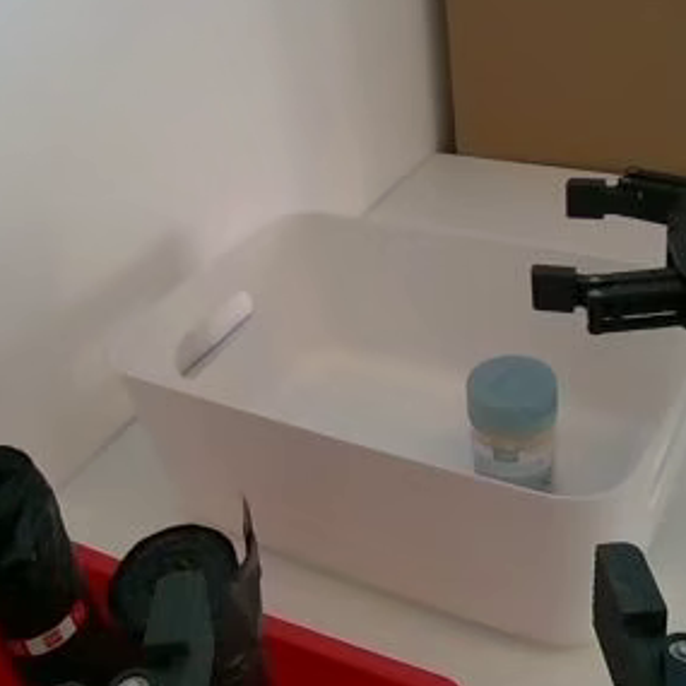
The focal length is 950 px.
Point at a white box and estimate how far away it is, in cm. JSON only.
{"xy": [297, 376], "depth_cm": 66.9}
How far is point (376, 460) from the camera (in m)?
0.436
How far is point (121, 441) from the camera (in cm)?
64.4
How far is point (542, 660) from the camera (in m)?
0.456
